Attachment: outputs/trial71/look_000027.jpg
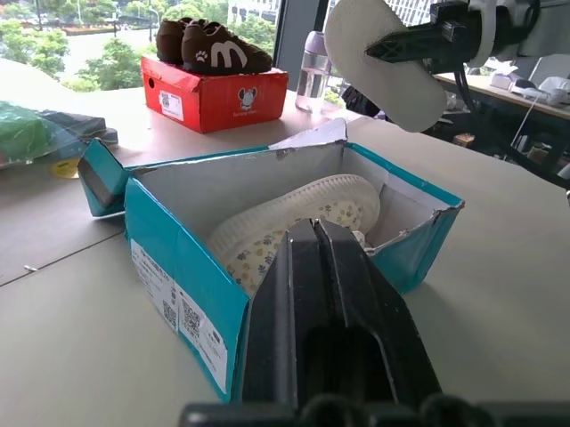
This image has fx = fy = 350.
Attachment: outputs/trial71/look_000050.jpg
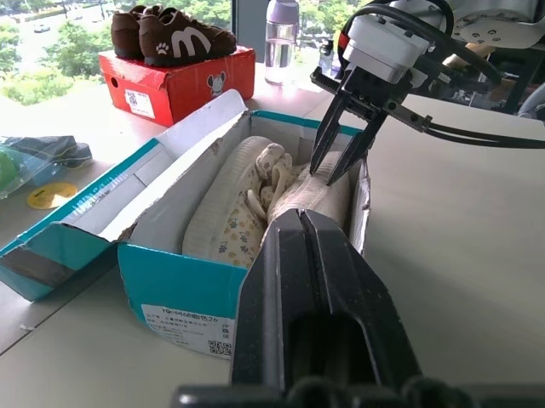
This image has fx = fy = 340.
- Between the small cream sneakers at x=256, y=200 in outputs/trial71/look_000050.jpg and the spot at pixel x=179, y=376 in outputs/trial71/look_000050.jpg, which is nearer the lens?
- It's the spot at pixel x=179, y=376 in outputs/trial71/look_000050.jpg.
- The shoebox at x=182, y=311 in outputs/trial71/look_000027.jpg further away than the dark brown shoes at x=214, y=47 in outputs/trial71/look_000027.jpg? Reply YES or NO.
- NO.
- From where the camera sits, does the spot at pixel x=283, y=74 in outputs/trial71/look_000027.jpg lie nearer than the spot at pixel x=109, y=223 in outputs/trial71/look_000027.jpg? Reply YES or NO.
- NO.
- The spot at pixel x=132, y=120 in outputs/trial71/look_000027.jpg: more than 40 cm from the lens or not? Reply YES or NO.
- YES.
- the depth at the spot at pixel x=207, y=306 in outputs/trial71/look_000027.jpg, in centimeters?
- Roughly 17.4 cm.
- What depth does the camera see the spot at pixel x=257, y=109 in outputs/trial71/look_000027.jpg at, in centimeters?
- About 59.6 cm from the camera.
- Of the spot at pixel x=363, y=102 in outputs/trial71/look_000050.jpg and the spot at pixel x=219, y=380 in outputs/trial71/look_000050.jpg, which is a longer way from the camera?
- Farther: the spot at pixel x=363, y=102 in outputs/trial71/look_000050.jpg
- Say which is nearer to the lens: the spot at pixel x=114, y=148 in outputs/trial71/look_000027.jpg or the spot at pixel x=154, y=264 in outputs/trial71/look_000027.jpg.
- The spot at pixel x=154, y=264 in outputs/trial71/look_000027.jpg.
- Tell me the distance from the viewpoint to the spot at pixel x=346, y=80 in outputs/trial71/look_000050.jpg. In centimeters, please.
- Somewhere near 24.7 cm.
